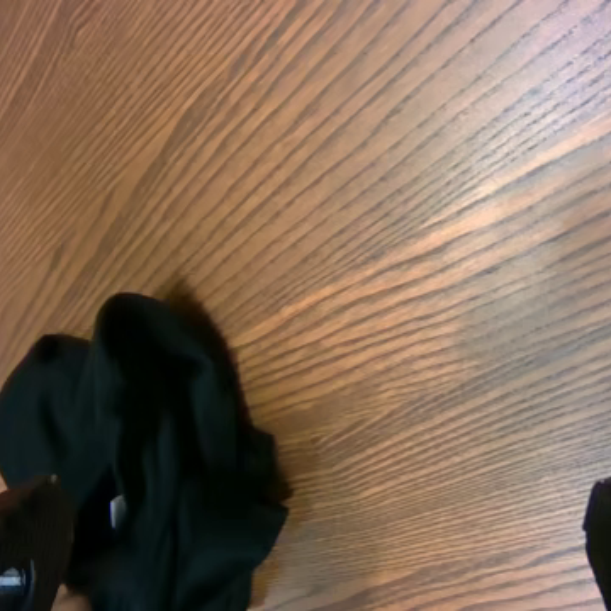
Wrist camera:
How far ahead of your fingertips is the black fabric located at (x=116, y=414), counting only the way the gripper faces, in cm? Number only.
17.4
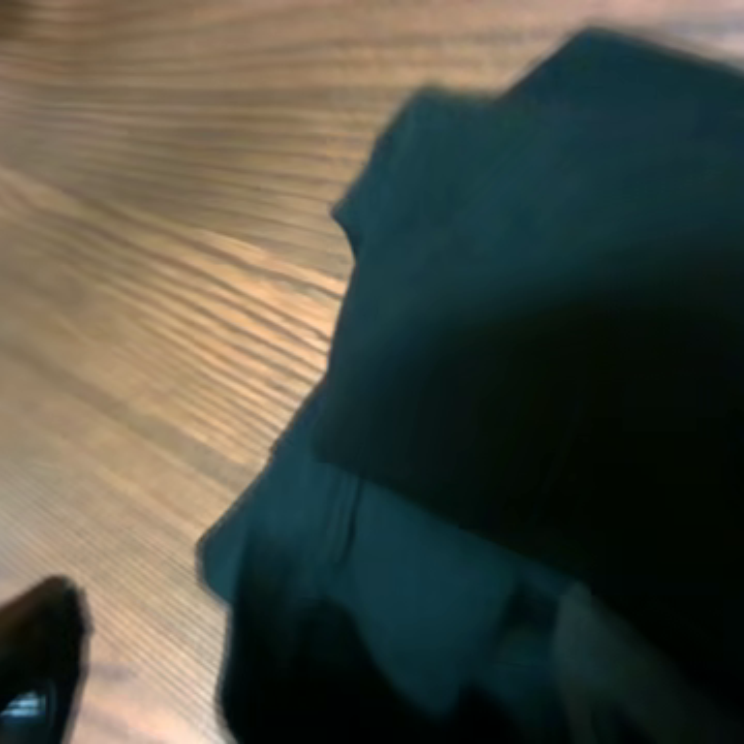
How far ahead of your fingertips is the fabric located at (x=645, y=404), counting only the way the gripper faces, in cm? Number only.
8.8
